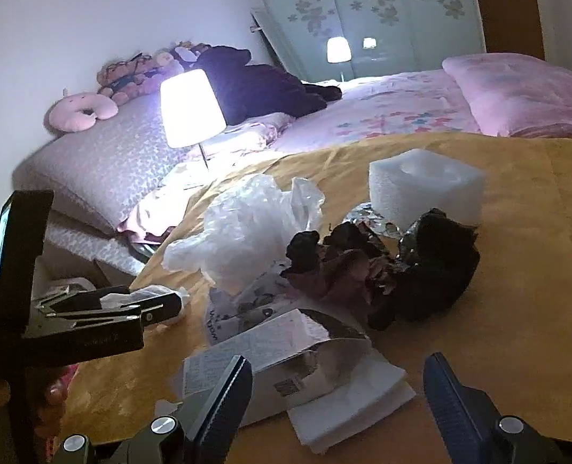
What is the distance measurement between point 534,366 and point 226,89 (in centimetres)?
161.1

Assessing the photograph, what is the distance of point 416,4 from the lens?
261.3cm

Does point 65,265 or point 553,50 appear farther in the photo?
point 553,50

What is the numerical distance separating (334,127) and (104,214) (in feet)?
2.731

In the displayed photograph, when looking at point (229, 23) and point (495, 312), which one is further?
point (229, 23)

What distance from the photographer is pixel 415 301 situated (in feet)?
0.524

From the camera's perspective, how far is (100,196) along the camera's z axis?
0.960 meters

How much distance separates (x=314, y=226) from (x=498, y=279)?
0.135 metres

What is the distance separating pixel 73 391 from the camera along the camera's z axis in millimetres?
220

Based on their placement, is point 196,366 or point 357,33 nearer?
point 196,366

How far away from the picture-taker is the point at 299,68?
11.059ft

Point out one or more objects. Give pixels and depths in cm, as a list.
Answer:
- folded white sheet (351, 409): 13.2 cm
- dark dried flowers (394, 271): 16.1 cm

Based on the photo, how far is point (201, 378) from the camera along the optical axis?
0.516 feet

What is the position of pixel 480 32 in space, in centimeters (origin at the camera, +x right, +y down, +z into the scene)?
(186.1, -219.9, 252.4)

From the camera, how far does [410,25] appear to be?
277.6cm

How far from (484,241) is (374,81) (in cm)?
203.5

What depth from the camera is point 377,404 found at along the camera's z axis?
5.18 inches

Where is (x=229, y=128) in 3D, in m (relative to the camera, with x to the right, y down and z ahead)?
(-0.248, -0.444, 1.355)
